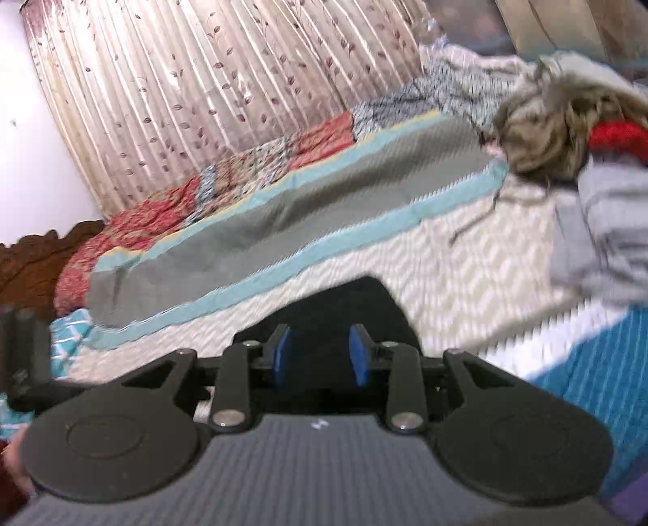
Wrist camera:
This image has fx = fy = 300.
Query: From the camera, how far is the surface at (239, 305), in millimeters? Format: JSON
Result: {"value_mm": 580}
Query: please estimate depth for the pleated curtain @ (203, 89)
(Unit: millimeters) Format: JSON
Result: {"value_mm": 1216}
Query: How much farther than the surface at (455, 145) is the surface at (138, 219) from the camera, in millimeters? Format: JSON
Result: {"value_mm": 608}
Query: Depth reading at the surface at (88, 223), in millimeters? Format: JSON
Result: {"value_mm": 1353}
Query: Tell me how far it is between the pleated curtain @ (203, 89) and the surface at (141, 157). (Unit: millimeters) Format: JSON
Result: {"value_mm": 510}
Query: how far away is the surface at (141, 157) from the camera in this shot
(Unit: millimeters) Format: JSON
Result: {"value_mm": 1381}
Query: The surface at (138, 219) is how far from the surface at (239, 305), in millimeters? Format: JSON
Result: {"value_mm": 952}
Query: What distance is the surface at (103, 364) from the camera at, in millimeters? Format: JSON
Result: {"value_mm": 672}
